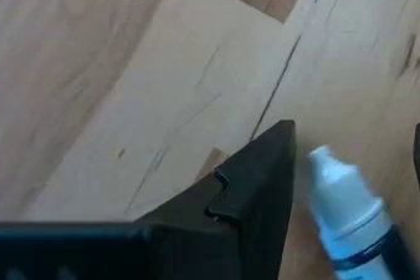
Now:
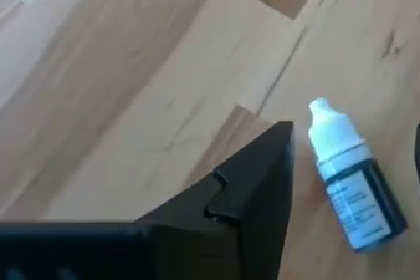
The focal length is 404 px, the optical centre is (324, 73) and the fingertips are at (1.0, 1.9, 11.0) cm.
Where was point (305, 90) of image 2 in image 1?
[303, 122]
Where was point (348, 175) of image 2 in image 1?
[364, 261]
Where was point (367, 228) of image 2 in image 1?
out of view
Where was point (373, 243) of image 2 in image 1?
out of view
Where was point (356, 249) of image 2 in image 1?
out of view
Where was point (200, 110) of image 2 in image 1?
[164, 160]
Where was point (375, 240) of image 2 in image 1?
out of view
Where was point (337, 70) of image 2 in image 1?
[343, 93]
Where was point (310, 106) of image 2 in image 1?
[310, 156]
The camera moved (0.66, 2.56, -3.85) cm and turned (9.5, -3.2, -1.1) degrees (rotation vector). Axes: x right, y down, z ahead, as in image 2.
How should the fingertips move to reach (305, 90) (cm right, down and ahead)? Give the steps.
In image 1: (303, 122)
Lens distortion: small
Without the rotation = (303, 122) rotated by (-9.5, 3.2, 1.1) degrees = (324, 192)
Shift in y = 192 - 90 = 102 px
Pixels from centre = 192 - 73 = 119 px
Depth = (focal length × move down - pixels from centre × move ahead) / shift = (404 × 2.56 - 119 × (-3.85)) / 102 = (1034.24 - (-458.15)) / 102 = 1492.39 / 102 = 14.6 cm
Right of the camera = (x - centre x) × depth / focal length = (305 - 324) × 14.6 / 404 = -0.7 cm
Down from the camera = (y - centre y) × depth / focal length = (90 - 73) × 14.6 / 404 = 0.6 cm
Offset = (right, down, depth) - fingertips = (-0.7, 0.6, 14.6) - (1.0, 1.9, 11.0) = (-1.7, -1.3, 3.6) cm
Between the fingers? no
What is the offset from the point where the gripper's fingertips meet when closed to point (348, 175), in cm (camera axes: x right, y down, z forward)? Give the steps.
In image 1: (364, 261)
Lens distortion: small
Without the rotation = (364, 261) rotated by (-9.5, 3.2, 1.1) degrees = (387, 353)
Shift in y = 353 - 175 = 178 px
Pixels from centre = 353 - 73 = 280 px
Depth = (focal length × move down - pixels from centre × move ahead) / shift = (404 × 2.56 - 280 × (-3.85)) / 178 = (1034.24 - (-1078)) / 178 = 2112.24 / 178 = 11.9 cm
Right of the camera = (x - centre x) × depth / focal length = (348 - 324) × 11.9 / 404 = 0.7 cm
Down from the camera = (y - centre y) × depth / focal length = (175 - 73) × 11.9 / 404 = 3.0 cm
Offset = (right, down, depth) - fingertips = (0.7, 3.0, 11.9) - (1.0, 1.9, 11.0) = (-0.3, 1.1, 0.9) cm
Between the fingers? maybe
